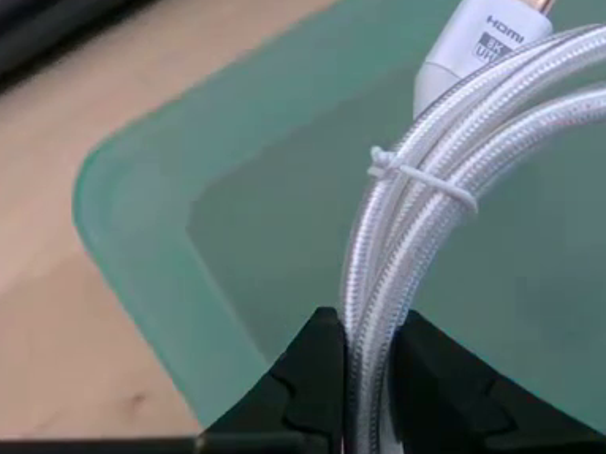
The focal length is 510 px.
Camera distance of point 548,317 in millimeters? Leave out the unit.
185
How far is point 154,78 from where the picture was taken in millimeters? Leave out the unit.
190
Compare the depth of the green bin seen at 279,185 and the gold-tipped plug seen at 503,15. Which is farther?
green bin
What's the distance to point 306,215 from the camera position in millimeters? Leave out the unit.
188
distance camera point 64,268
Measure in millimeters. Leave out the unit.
190
